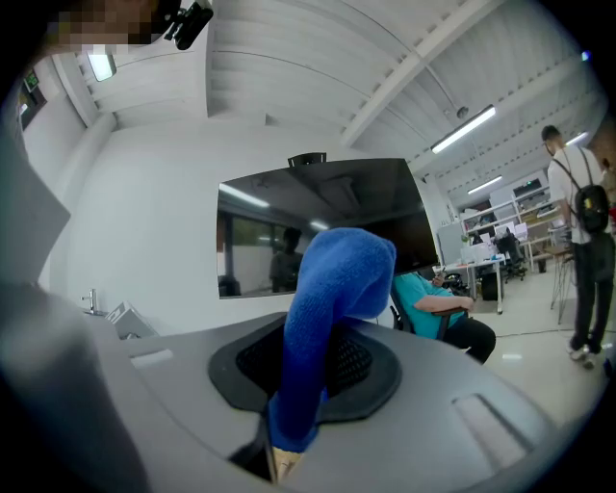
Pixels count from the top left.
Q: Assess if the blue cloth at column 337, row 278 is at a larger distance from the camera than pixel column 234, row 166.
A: No.
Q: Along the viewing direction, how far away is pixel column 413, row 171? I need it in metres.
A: 2.471 metres.
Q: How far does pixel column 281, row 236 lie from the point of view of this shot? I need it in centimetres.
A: 72.1 centimetres.
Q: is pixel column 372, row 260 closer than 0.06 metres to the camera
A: No.
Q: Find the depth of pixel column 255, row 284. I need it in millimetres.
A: 683 millimetres.
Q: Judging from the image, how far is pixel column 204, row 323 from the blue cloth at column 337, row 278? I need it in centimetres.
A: 121.0 centimetres.
